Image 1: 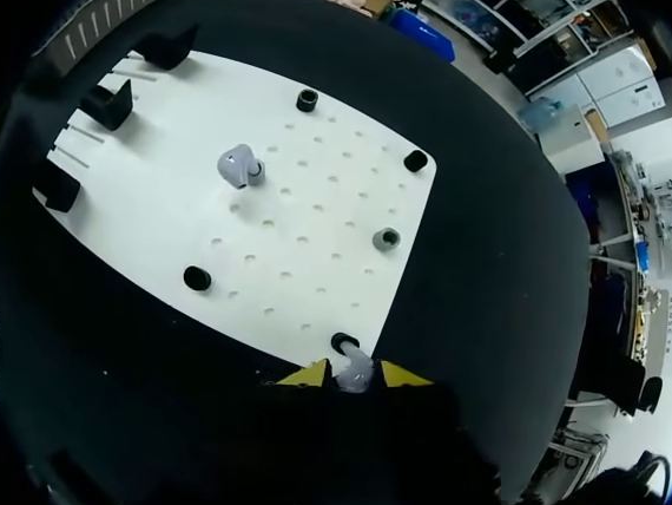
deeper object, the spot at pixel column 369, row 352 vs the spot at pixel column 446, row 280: the spot at pixel column 446, row 280
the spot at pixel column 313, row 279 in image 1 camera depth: 12.7 cm
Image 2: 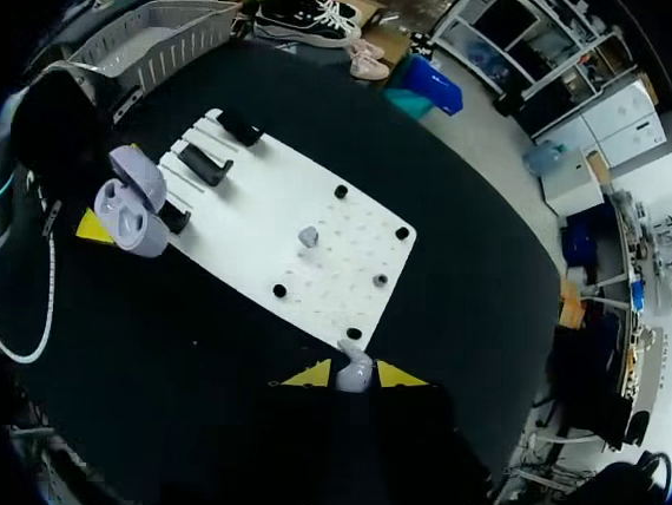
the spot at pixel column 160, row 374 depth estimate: 17.8 cm
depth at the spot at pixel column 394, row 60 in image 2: 77.5 cm
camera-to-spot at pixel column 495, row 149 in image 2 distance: 169.4 cm
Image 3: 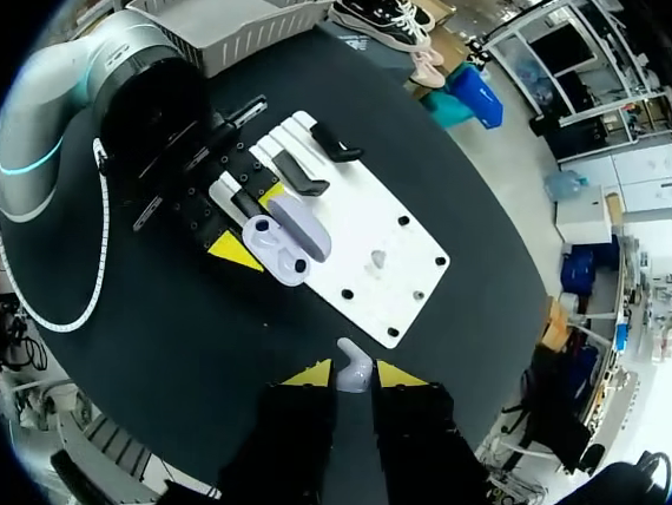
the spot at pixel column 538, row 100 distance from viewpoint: 167.9 cm
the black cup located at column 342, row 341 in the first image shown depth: 11.7 cm
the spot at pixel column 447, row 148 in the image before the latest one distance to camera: 35.2 cm
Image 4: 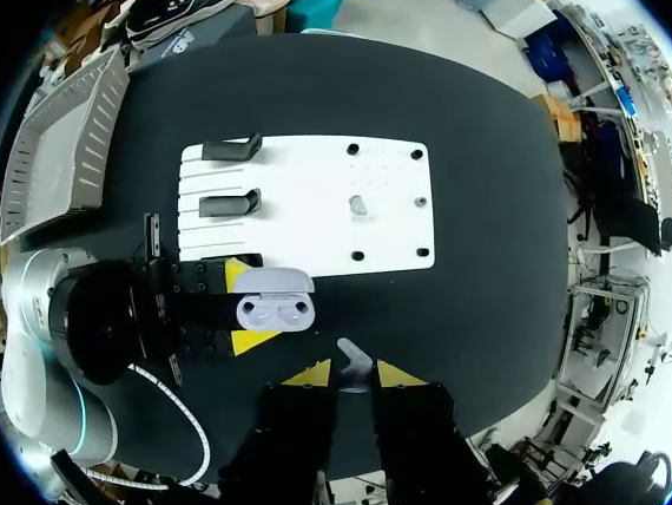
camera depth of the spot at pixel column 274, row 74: 25.6 cm
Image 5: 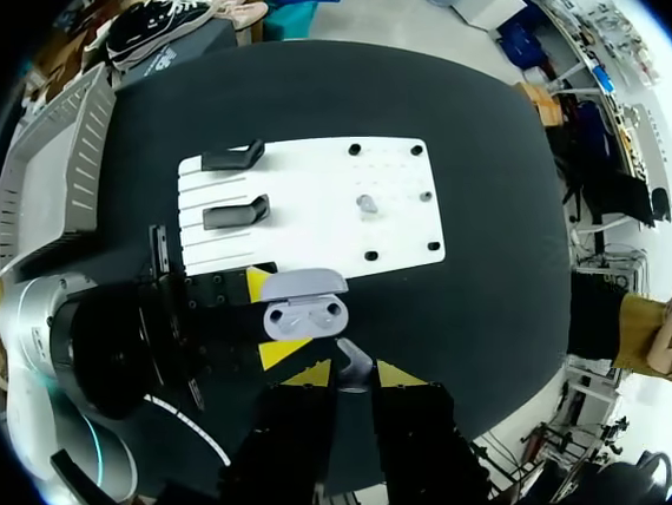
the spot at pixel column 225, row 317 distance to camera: 14.0 cm
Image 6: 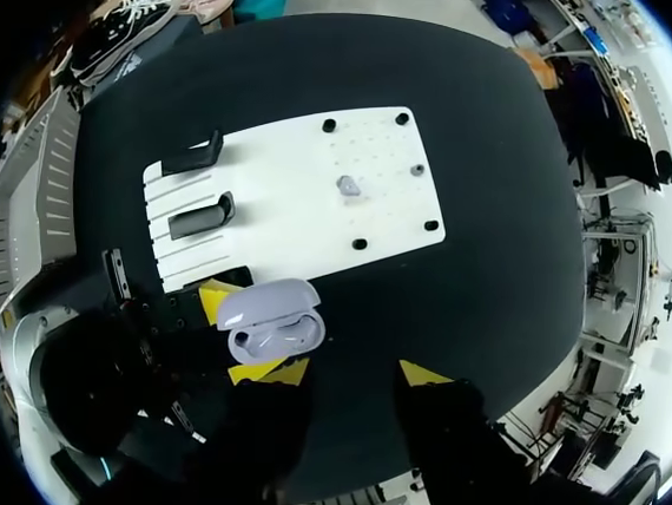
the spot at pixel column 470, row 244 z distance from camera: 26.7 cm
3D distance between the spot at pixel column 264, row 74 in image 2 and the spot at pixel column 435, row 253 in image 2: 35.4 cm
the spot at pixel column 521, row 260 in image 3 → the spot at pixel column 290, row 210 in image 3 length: 49.9 cm
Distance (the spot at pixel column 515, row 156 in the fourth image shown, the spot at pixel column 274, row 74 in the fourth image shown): 39.8 cm
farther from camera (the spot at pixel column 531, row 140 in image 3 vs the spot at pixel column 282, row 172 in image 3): the spot at pixel column 531, row 140 in image 3
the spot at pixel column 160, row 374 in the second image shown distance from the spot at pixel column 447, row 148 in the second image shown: 48.9 cm
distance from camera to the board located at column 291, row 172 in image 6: 22.3 cm
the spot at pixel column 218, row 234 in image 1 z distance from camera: 11.7 cm
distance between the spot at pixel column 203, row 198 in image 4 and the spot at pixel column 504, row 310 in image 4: 44.0 cm
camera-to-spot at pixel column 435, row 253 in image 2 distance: 28.9 cm
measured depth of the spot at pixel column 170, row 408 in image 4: 24.4 cm
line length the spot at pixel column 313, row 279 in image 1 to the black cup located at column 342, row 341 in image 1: 3.5 cm
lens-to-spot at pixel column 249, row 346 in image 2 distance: 21.1 cm
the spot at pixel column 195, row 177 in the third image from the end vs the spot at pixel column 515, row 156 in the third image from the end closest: the spot at pixel column 195, row 177 in the third image from the end
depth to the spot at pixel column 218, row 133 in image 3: 13.8 cm
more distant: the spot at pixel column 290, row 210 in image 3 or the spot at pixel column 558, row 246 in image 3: the spot at pixel column 558, row 246 in image 3
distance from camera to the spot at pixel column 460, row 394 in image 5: 30.2 cm
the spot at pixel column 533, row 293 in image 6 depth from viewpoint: 29.7 cm
